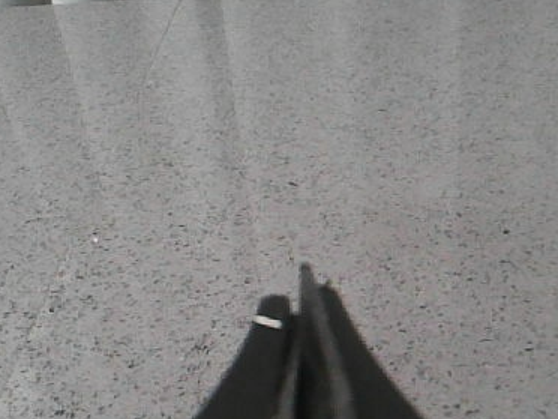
[request] For this image, determine the depth of pixel 279,361.
[reply] 9.2 cm.
[request] What's the depth of pixel 264,250 in this frame?
[reply] 39.4 cm.
[request] Let me know the depth of pixel 383,224.
[reply] 40.3 cm.
